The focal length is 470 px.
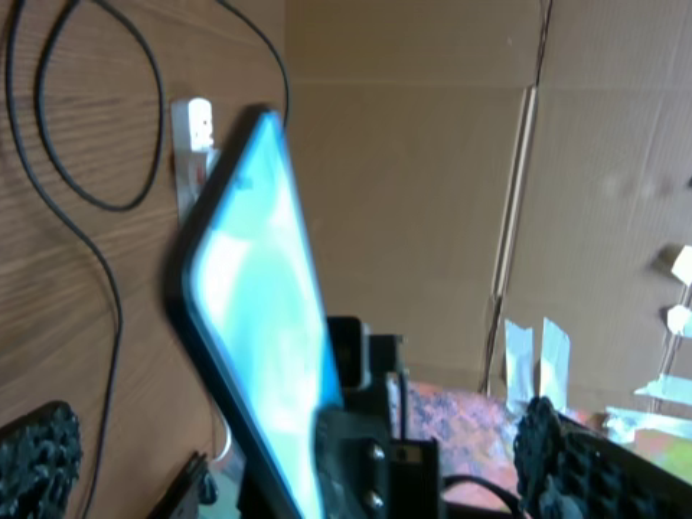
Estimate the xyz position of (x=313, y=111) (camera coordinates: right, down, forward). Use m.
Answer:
(-0.064, -0.283, 0.896)

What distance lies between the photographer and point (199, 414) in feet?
2.197

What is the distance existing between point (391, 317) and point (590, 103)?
0.527m

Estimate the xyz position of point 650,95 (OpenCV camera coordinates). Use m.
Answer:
(0.493, -0.266, 0.800)

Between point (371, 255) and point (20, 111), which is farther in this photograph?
point (371, 255)

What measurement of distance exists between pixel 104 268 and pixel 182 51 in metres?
0.273

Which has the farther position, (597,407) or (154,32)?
(597,407)

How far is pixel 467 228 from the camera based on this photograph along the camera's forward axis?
0.913 meters

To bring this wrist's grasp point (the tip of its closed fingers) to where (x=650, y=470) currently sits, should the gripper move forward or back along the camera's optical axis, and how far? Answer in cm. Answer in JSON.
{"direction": "back", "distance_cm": 2.4}

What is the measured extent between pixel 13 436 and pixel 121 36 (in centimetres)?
45.3

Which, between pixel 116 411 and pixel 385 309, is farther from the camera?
pixel 385 309

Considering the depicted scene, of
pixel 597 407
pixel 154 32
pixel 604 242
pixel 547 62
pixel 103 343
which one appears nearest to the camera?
pixel 103 343

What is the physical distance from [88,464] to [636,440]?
1.012m

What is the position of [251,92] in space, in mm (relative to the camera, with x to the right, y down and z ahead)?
(-152, -267, 740)

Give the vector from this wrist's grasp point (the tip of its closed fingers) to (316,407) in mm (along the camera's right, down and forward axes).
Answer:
(-2, 23, 86)

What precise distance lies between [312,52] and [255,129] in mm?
821

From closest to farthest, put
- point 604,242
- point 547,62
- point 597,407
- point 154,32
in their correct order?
point 154,32
point 547,62
point 604,242
point 597,407

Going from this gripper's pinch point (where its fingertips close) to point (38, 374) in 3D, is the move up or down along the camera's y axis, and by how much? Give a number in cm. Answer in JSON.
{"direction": "down", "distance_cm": 6.1}

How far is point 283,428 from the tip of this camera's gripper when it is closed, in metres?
0.051

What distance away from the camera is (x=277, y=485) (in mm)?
138

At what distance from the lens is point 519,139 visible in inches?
33.52

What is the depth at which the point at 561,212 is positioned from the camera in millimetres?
878

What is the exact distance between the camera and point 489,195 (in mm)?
888

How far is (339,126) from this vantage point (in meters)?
0.897

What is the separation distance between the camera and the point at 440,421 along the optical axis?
1.051m

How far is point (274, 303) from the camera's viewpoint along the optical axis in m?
0.137

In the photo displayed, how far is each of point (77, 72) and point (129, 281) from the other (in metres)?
0.206
